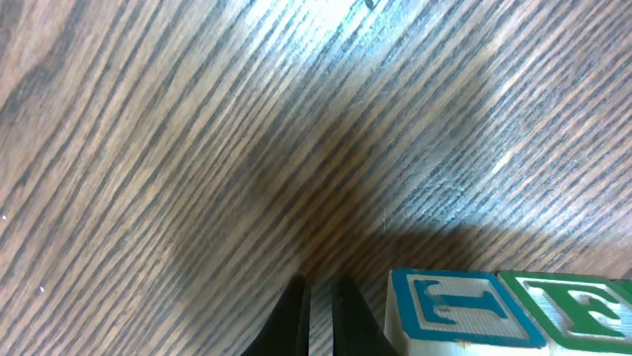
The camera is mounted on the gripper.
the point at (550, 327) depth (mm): 68
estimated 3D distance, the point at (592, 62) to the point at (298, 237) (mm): 87
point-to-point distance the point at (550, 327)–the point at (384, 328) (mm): 45
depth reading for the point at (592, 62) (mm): 76
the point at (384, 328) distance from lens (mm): 99
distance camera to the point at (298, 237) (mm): 96
